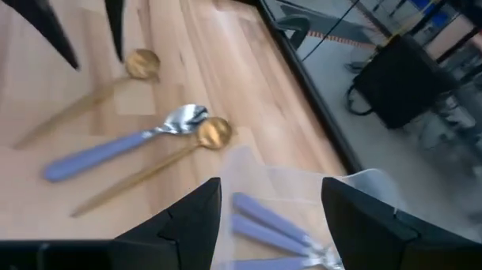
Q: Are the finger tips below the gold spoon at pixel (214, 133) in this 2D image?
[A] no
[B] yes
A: [B]
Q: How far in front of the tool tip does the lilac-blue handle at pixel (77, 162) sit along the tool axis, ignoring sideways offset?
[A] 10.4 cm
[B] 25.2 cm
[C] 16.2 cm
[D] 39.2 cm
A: [A]
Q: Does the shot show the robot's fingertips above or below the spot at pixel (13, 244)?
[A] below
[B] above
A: [B]
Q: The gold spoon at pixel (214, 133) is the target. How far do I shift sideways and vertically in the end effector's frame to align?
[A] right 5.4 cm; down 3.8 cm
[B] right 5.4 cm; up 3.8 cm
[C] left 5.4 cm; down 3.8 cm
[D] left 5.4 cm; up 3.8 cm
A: [C]
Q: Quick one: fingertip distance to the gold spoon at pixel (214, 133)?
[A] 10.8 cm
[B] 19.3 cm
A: [B]
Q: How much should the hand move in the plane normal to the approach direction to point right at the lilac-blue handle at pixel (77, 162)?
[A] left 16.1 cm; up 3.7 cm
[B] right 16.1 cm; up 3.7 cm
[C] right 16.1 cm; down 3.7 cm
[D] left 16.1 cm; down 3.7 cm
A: [D]
